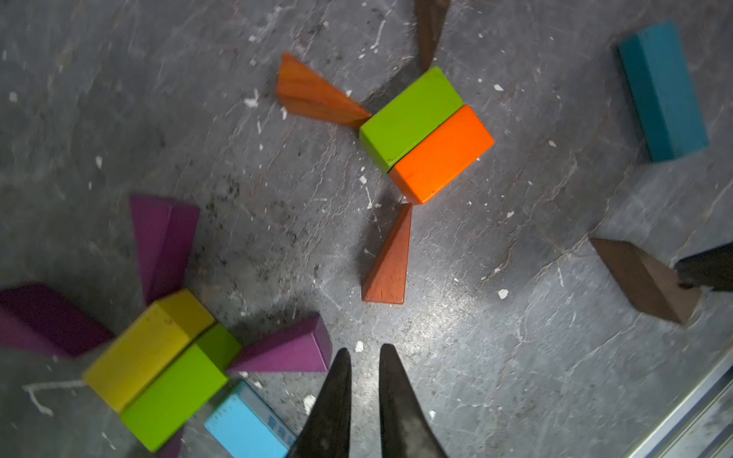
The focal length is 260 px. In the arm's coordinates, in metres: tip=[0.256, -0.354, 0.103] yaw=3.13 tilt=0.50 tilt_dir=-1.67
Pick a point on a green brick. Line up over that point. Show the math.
Green brick: pixel (428, 102)
Where the gripper would land: (359, 298)
Offset right in the picture ≈ 0.042 m
Offset up in the picture ≈ 0.118 m
Picture right, in the arm's axes = (cos(yaw), sin(yaw)) = (cos(3.13), sin(3.13)) = (-1.000, 0.012)
Picture up, in the arm's axes = (-sin(yaw), cos(yaw)) = (-0.012, -1.000)
Move = offset right × picture right + offset up × picture up = 0.042 × (-1.000, 0.012) + 0.118 × (-0.012, -1.000) = (-0.043, -0.117) m
New position = tip + move = (0.256, -0.354) + (-0.043, -0.117) = (0.213, -0.471) m
Distance to move = √((-0.043)² + (-0.117)²) = 0.125 m
Already lined up (within 0.02 m)? 0.125 ≥ 0.02, so no
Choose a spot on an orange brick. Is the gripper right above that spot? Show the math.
Orange brick: pixel (444, 155)
Where the gripper would land: (359, 298)
Offset right in the picture ≈ 0.051 m
Offset up in the picture ≈ 0.089 m
Picture right, in the arm's axes = (cos(yaw), sin(yaw)) = (cos(3.13), sin(3.13)) = (-1.000, 0.012)
Picture up, in the arm's axes = (-sin(yaw), cos(yaw)) = (-0.012, -1.000)
Move = offset right × picture right + offset up × picture up = 0.051 × (-1.000, 0.012) + 0.089 × (-0.012, -1.000) = (-0.052, -0.088) m
New position = tip + move = (0.256, -0.354) + (-0.052, -0.088) = (0.204, -0.442) m
Distance to move = √((-0.052)² + (-0.088)²) = 0.102 m
Lined up (within 0.02 m)? 0.102 ≥ 0.02, so no
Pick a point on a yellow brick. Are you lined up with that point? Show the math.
Yellow brick: pixel (176, 318)
Where the gripper would land: (359, 298)
Offset right in the picture ≈ -0.110 m
Offset up in the picture ≈ -0.004 m
Picture right, in the arm's axes = (cos(yaw), sin(yaw)) = (cos(3.13), sin(3.13)) = (-1.000, 0.012)
Picture up, in the arm's axes = (-sin(yaw), cos(yaw)) = (-0.012, -1.000)
Move = offset right × picture right + offset up × picture up = -0.110 × (-1.000, 0.012) + (-0.004) × (-0.012, -1.000) = (0.110, 0.003) m
New position = tip + move = (0.256, -0.354) + (0.110, 0.003) = (0.366, -0.351) m
Distance to move = √(0.110² + 0.003²) = 0.110 m
Lined up (within 0.02 m)? 0.110 ≥ 0.02, so no
